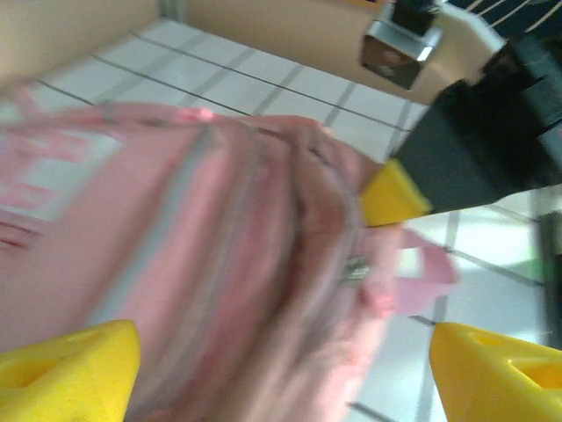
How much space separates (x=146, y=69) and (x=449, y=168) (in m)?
0.534

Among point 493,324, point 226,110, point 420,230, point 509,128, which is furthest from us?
point 226,110

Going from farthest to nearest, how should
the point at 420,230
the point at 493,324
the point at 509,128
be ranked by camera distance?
the point at 420,230 > the point at 493,324 > the point at 509,128

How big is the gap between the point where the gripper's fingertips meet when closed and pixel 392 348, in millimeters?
253

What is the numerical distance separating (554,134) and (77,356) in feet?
0.613

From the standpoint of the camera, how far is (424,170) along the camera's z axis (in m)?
0.175

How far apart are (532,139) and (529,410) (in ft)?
0.438

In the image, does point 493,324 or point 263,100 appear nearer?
point 493,324

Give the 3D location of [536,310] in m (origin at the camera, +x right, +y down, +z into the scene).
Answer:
(0.262, 0.100, 0.350)

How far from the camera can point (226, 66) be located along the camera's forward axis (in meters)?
0.595

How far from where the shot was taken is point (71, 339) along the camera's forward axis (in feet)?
0.257

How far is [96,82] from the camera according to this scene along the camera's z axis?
52.3 centimetres

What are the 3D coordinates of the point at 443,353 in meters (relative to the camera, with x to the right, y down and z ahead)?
(0.042, 0.036, 0.089)

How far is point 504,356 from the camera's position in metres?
0.072

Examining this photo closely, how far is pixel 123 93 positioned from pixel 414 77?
1.456 feet

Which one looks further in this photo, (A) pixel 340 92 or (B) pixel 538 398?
(A) pixel 340 92

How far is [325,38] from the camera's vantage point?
630 mm

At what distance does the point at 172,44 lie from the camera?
2.050 ft

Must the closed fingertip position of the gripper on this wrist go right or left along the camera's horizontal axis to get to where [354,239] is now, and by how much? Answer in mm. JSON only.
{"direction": "right", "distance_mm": 37}

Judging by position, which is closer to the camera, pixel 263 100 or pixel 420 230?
pixel 420 230

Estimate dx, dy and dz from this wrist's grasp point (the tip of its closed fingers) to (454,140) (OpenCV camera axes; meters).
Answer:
(0.087, -0.071, 0.080)

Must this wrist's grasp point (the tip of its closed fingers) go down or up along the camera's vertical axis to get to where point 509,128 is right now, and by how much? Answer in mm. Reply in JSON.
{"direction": "up", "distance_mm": 74}

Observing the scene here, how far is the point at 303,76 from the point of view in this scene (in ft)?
1.967

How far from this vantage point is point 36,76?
0.517 m

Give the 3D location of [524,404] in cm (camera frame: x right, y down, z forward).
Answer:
(4.4, 3.4, 6.2)

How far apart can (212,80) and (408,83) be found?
16.21 inches

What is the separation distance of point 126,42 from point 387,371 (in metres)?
0.651
